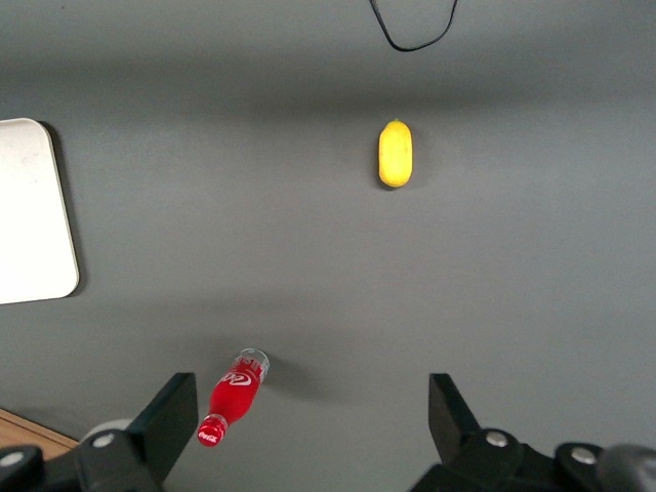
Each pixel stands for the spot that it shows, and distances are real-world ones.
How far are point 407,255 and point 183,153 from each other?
344 millimetres

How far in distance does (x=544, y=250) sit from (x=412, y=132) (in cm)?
24.8

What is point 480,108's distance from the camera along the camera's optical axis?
1.792 feet

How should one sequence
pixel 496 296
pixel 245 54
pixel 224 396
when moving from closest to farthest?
pixel 224 396 < pixel 245 54 < pixel 496 296

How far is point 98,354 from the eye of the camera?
619mm

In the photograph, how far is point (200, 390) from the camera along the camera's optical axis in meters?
0.652

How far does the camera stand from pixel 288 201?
1.880ft

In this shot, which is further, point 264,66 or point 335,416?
point 335,416

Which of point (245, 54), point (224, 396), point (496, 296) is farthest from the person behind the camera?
point (496, 296)

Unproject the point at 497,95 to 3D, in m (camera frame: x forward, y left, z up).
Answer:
(0.543, -0.217, 0.196)

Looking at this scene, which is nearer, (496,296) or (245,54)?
(245,54)

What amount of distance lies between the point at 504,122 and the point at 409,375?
0.383 metres

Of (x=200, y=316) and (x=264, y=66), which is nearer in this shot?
(x=264, y=66)

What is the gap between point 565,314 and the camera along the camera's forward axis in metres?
0.587

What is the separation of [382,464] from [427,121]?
51.7 centimetres

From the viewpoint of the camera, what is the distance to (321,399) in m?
0.615

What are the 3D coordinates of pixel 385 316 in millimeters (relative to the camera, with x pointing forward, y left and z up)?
(594, -75, -107)

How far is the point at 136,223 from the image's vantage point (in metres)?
0.585

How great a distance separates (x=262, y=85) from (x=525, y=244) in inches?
16.64

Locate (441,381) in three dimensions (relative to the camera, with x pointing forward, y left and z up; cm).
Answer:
(13.3, -3.5, -4.5)

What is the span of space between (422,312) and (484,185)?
0.199 metres

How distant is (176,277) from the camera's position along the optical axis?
59.4 centimetres

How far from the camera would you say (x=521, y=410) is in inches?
24.17
